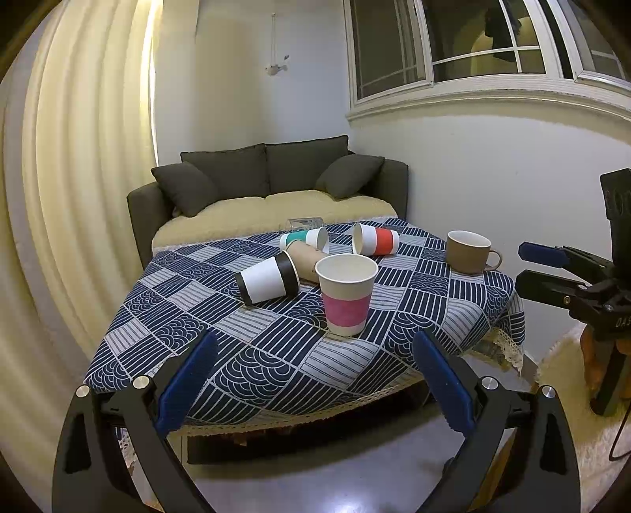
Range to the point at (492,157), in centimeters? 61.7 cm
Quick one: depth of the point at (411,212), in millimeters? 1143 mm
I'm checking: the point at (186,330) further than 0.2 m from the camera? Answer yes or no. yes
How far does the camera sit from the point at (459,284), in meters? 0.399 m
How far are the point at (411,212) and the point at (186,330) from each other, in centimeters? 112.4 cm
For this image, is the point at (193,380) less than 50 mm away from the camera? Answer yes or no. no
